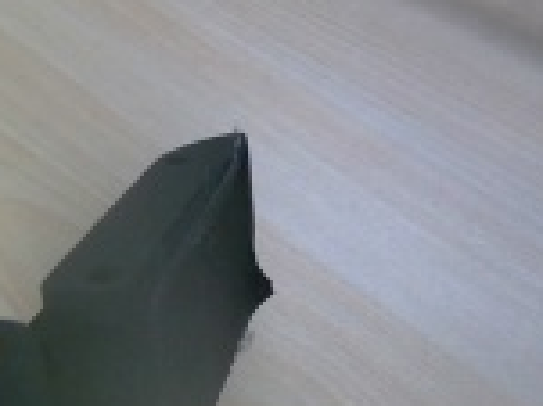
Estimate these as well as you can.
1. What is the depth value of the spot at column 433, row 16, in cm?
Its depth is about 19.1 centimeters.
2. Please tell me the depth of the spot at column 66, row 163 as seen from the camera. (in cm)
Depth: 21.5 centimeters.
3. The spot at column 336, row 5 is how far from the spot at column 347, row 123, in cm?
Best guess: 3.8 centimeters.
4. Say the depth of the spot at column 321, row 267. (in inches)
About 6.8 inches.
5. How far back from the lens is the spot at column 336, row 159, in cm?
Estimated at 18.3 centimeters.
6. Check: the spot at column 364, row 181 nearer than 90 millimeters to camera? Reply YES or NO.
NO.
